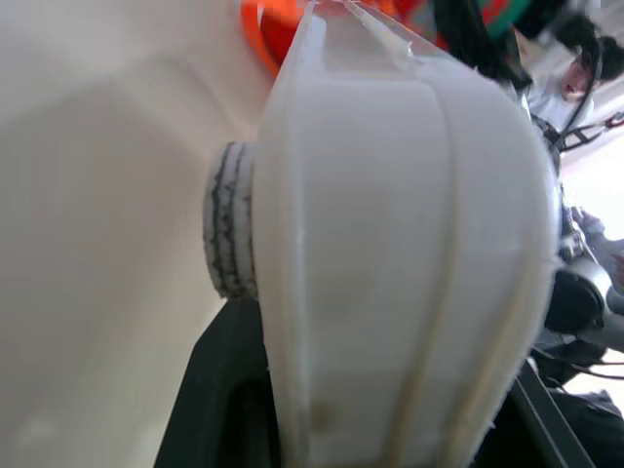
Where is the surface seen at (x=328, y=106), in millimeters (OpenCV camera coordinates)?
(2, -17, 51)

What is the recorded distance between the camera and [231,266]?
2.21 inches

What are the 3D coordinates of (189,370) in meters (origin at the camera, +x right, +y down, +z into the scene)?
(-0.020, 0.023, 0.064)

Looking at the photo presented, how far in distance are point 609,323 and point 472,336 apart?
1.266 feet

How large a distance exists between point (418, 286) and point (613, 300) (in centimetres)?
40.0

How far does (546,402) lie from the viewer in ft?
0.207

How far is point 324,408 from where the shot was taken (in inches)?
2.13

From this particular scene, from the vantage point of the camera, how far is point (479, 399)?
53mm

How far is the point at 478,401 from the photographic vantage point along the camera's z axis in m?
0.053

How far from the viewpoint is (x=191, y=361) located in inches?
2.55

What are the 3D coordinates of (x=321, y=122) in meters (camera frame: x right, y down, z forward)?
(0.001, -0.014, 0.049)

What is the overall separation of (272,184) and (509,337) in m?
0.037

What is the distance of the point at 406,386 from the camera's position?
5.1 centimetres

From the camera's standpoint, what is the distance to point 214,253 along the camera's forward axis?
0.184 ft

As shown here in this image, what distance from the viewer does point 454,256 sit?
0.046 meters

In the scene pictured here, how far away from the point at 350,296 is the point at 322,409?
0.019 metres
